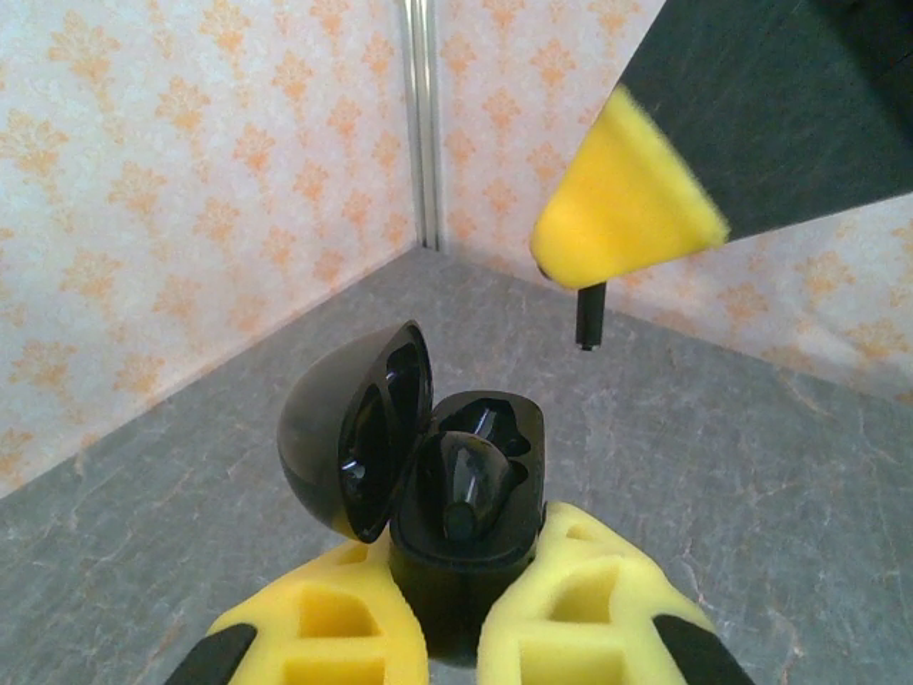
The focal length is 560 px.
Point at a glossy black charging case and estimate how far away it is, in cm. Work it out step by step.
Location: (451, 474)
Edge pixels: (333, 352), (519, 572)
Size in pixels = sqrt((519 - 333)^2 + (572 - 352)^2) = 288 px
Physical size ≈ 4.0 cm
Depth = focal length * physical size / size in pixels = 560 * 4.0 / 288 = 7.8 cm
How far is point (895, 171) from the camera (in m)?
0.09
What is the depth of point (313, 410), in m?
0.07
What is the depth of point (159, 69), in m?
0.53
